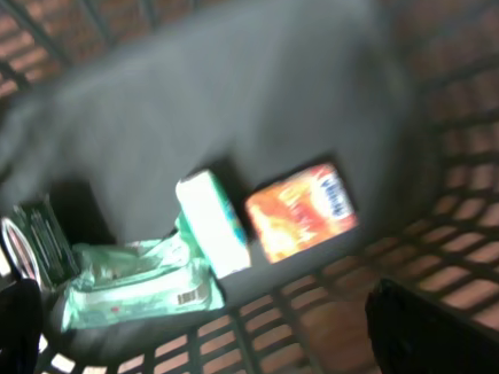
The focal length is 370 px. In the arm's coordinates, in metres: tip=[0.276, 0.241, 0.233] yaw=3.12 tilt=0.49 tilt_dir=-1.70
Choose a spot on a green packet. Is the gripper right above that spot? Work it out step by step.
Green packet: pixel (145, 279)
Spot straight below the gripper: (186, 222)
Offset right in the image ~ -0.030 m
Offset up in the image ~ -0.045 m
Image right, in the arm's axes = (cos(yaw), sin(yaw)) = (cos(3.12), sin(3.12)) = (-1.000, 0.022)
Image up, in the arm's axes = (-sin(yaw), cos(yaw)) = (-0.022, -1.000)
Move = offset right * image right + offset up * image up = -0.030 * (-1.000, 0.022) + (-0.045) * (-0.022, -1.000) = (0.031, 0.044) m
New position = tip + move = (0.276, 0.241) + (0.031, 0.044) = (0.307, 0.285) m
Length of the move = sqrt(0.031**2 + 0.044**2) = 0.054 m
Lined up (within 0.02 m)? 0.054 >= 0.02, so no
